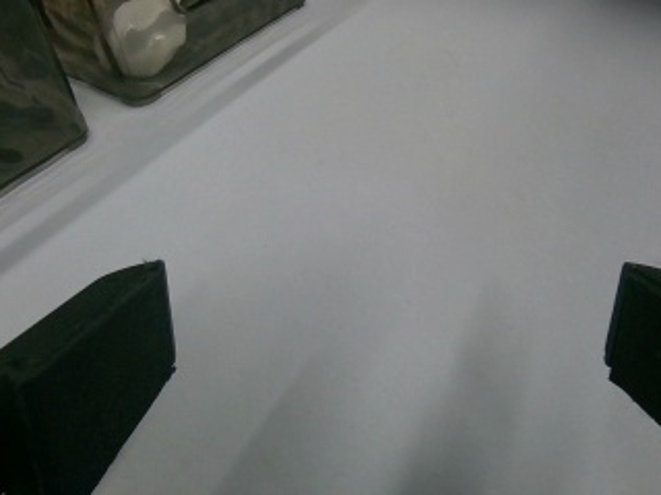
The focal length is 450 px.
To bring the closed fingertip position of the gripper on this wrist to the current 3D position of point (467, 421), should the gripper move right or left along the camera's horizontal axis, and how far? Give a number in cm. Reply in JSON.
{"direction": "right", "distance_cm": 2.4}

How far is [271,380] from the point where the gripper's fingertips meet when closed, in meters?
0.049

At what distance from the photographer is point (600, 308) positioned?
15.0 cm

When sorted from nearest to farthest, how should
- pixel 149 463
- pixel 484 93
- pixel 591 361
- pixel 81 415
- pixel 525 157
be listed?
pixel 81 415 < pixel 149 463 < pixel 591 361 < pixel 525 157 < pixel 484 93

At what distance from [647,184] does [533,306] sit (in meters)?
0.097

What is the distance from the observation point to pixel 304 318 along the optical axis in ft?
0.473

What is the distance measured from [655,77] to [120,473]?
32.3 cm

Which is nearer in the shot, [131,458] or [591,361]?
[131,458]

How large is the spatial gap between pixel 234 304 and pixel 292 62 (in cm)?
15.5

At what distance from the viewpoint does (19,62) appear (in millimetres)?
160

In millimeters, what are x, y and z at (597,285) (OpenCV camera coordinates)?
(96, 14, 157)

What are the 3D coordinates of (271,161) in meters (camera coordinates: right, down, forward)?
(-0.025, -0.037, 0.193)

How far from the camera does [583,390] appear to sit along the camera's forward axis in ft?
0.431

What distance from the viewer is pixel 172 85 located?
223 mm

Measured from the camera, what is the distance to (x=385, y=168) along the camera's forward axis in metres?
0.193

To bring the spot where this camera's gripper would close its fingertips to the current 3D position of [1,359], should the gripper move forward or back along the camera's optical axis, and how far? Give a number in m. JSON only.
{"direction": "back", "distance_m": 0.052}

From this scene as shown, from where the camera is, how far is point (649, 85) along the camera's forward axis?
248 millimetres

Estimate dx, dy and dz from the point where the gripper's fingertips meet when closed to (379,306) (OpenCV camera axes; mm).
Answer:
(1, 13, 36)

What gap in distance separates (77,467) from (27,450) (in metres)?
0.011

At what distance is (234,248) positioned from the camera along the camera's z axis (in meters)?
0.162

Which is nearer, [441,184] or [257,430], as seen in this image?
[257,430]

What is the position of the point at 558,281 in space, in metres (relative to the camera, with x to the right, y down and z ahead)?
(0.082, 0.012, 0.157)

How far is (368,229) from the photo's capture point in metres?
0.169

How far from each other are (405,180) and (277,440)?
115 mm

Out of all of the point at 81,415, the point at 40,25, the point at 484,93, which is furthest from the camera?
the point at 484,93

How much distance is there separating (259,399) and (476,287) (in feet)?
0.267

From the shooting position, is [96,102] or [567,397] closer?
[567,397]
